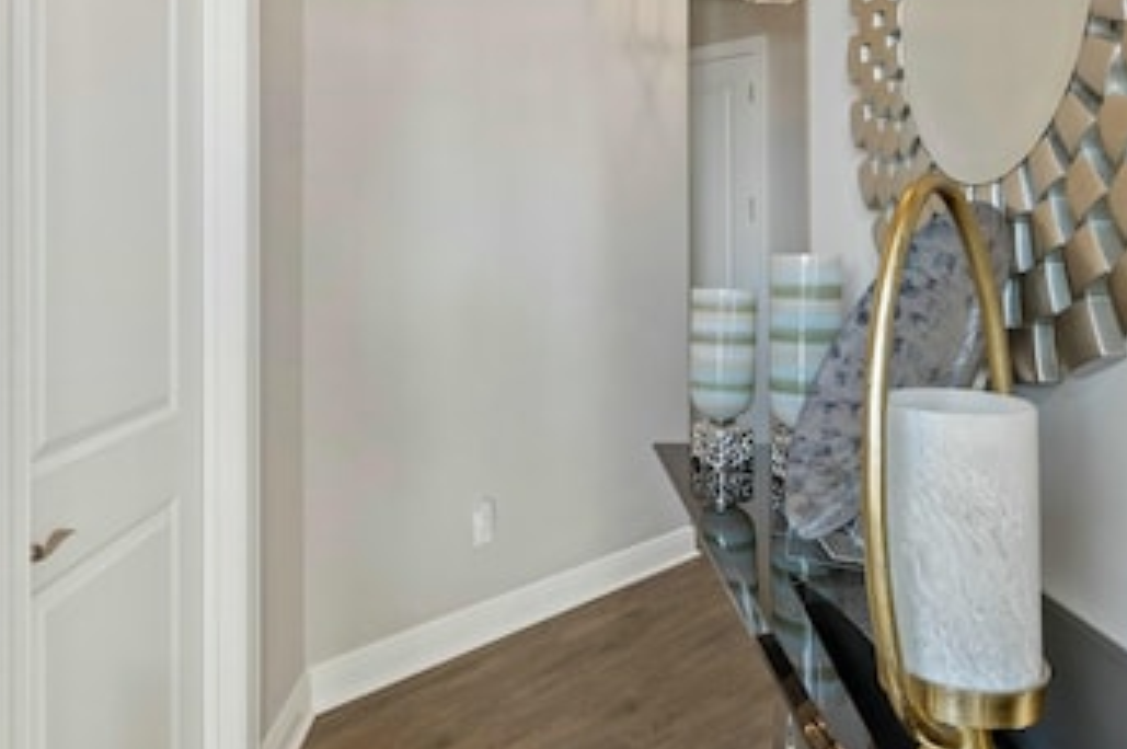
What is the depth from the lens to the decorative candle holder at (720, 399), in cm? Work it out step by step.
Opposite edges: (723, 286), (723, 511)
Physical size across the view ≈ 39.8 cm
Size in the image = 511 - 286 = 225 px
Focal length ≈ 930 px
Distance = focal length * physical size / size in the image = 930 * 39.8 / 225 = 164.5 cm
